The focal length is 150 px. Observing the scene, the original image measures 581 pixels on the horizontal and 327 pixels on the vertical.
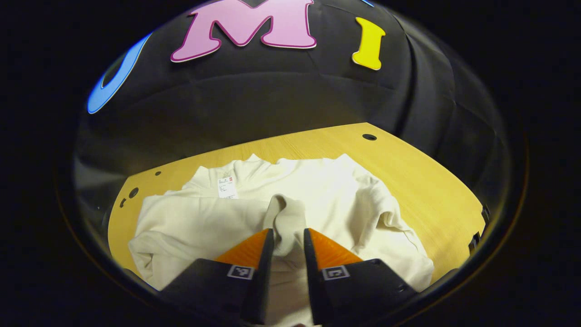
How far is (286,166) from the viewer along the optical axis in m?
0.32

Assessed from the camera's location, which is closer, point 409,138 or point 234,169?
point 234,169

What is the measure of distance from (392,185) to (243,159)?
1.251 feet

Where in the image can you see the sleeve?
[284,218]

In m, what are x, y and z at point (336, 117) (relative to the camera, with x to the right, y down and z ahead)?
(0.176, -0.209, 0.495)

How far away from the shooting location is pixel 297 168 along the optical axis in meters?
0.32

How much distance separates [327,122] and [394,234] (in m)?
0.46

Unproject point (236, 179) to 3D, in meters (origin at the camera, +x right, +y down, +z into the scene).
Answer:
(-0.113, 0.030, 0.296)

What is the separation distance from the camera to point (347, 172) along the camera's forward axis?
28.5cm

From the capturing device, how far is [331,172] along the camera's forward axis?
289 millimetres

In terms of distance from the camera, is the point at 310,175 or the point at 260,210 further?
the point at 310,175

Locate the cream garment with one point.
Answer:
(327,200)

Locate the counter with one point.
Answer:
(422, 181)

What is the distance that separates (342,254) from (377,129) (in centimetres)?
60.5

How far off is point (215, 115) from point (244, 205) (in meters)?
0.29

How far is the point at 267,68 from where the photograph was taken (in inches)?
11.11

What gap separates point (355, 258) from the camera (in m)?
0.07

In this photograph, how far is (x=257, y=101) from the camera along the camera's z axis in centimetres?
35.2

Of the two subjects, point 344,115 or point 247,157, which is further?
point 344,115

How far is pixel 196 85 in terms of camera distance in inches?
9.63
